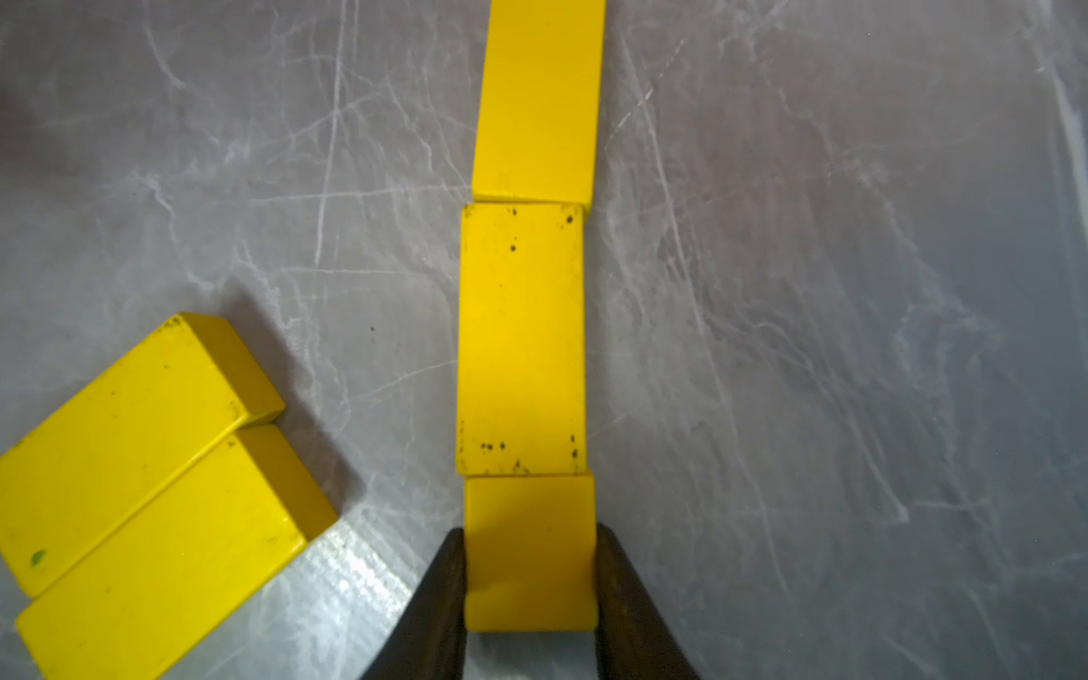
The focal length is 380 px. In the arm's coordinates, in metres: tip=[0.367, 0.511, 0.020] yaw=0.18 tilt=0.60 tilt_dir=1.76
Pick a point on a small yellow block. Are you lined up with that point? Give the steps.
Small yellow block: at (530, 518)
Where the gripper would land, going straight down: (534, 549)
Error right in the picture: about 0.000 m
Error up in the picture: about 0.009 m
Picture right, in the arm's axes = (cos(yaw), sin(yaw)) = (cos(0.18), sin(0.18)) = (0.984, 0.179)
Picture up, in the arm's axes = (-sin(yaw), cos(yaw)) = (-0.179, 0.984)
Move = error right * picture right + error up * picture up = 0.000 * (0.984, 0.179) + 0.009 * (-0.179, 0.984) = (-0.002, 0.009) m
New position = tip + move = (0.367, 0.511) + (-0.002, 0.009) = (0.365, 0.520) m
Distance to move = sqrt((-0.002)^2 + 0.009^2) = 0.009 m
Lined up (within 0.02 m)? 0.009 < 0.02, so yes
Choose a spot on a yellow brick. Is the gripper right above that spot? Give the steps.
Yellow brick: at (545, 38)
Where the gripper would land, going straight down: (534, 549)
Error right in the picture: about 0.003 m
Error up in the picture: about 0.126 m
Picture right, in the arm's axes = (cos(yaw), sin(yaw)) = (cos(0.18), sin(0.18)) = (0.984, 0.179)
Picture up, in the arm's axes = (-sin(yaw), cos(yaw)) = (-0.179, 0.984)
Move = error right * picture right + error up * picture up = 0.003 * (0.984, 0.179) + 0.126 * (-0.179, 0.984) = (-0.020, 0.125) m
New position = tip + move = (0.367, 0.511) + (-0.020, 0.125) = (0.347, 0.636) m
Distance to move = sqrt((-0.020)^2 + 0.125^2) = 0.127 m
Lined up (within 0.02 m)? 0.127 >= 0.02, so no
